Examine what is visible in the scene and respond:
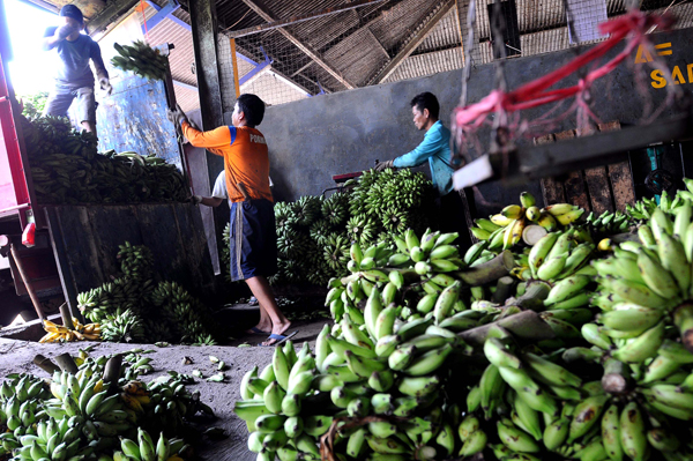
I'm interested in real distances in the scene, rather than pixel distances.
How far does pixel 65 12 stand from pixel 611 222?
21.4ft

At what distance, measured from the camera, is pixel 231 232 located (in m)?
4.57

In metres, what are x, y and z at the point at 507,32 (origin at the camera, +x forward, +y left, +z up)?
(6.76, -2.51, 3.07)

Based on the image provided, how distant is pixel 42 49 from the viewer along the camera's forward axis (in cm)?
554

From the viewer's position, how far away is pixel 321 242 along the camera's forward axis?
5.57m

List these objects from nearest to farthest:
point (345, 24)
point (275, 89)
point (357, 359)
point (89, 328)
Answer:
point (357, 359) < point (89, 328) < point (345, 24) < point (275, 89)

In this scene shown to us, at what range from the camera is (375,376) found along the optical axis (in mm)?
1047

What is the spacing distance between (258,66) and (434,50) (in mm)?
5401

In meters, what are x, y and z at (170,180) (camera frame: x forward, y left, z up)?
(5.69, 2.31, 0.65)

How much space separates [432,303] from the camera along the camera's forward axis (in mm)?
1480

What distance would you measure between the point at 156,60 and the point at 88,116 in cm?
115

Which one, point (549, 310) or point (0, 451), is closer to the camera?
point (549, 310)

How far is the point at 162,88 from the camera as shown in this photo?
5777 millimetres

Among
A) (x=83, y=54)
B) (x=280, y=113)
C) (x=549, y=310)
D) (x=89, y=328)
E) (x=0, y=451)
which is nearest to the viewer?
(x=549, y=310)

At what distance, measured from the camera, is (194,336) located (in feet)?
15.2

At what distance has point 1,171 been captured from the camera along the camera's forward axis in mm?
4164

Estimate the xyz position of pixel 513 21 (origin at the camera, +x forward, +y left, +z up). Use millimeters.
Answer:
(6676, -2566, 3215)

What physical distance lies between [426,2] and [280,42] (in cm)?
342

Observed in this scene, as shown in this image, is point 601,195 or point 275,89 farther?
point 275,89

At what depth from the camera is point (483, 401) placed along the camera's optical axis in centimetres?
103

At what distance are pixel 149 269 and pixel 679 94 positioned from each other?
16.4ft

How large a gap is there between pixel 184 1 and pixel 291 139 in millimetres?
2957

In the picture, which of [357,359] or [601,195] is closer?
[357,359]
